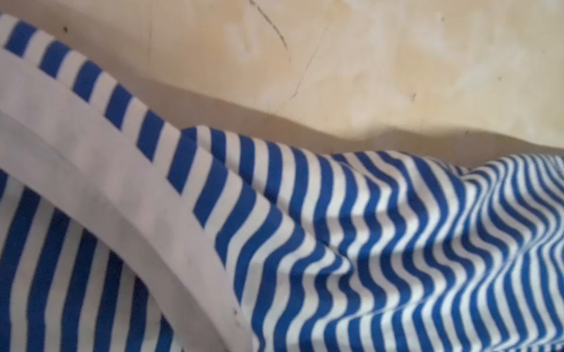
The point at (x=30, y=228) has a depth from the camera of 9 centimeters.
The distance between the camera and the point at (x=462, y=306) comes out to 17 centimeters.
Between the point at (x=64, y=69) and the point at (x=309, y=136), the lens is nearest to the point at (x=64, y=69).
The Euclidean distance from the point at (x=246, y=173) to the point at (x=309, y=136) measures 3 centimeters.
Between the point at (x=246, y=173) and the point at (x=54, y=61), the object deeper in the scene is the point at (x=246, y=173).
